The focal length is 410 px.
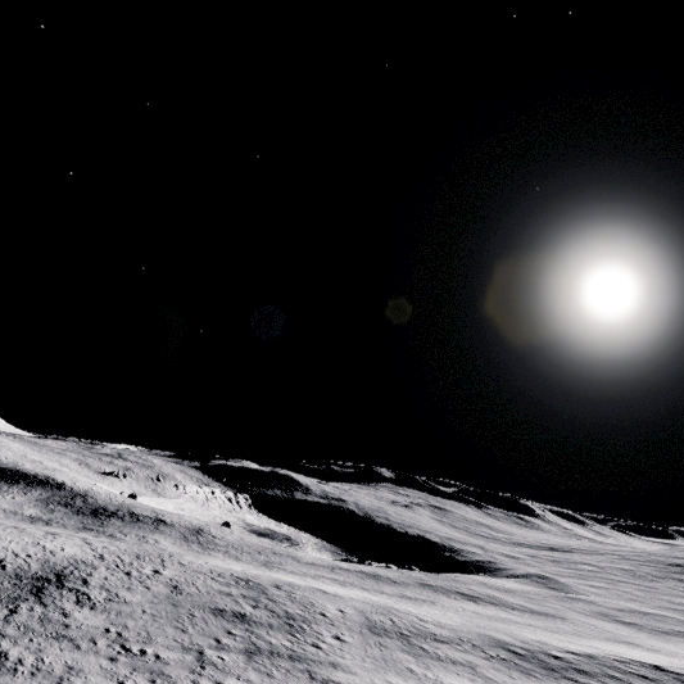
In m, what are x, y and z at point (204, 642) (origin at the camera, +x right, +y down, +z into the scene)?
(-9.06, 19.78, 28.45)

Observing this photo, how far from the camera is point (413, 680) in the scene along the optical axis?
27.9 m

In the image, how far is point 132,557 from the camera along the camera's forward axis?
4519 centimetres

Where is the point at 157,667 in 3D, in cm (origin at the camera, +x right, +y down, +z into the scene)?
(-1014, 1786, 2376)

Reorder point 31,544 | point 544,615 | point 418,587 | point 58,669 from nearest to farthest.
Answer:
1. point 58,669
2. point 31,544
3. point 544,615
4. point 418,587

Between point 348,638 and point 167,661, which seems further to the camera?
point 348,638

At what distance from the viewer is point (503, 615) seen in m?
62.7

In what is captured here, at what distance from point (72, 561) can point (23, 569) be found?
15.0 ft

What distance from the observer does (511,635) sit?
142 ft

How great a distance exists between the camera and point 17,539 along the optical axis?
4247cm

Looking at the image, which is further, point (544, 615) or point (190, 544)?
point (190, 544)

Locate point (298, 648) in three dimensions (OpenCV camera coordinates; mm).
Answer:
(-3051, 21439, 30204)

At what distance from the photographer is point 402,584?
76019 millimetres

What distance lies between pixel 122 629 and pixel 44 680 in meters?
8.00

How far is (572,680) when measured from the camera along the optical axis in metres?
32.8

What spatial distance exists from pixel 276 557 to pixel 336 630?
165 ft

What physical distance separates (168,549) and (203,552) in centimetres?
671

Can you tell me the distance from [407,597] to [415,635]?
1181 inches

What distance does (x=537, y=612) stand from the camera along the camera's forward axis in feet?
229

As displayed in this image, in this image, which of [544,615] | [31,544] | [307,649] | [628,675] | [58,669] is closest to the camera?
[58,669]

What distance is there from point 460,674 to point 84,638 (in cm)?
2495

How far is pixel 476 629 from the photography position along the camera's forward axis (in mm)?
43943
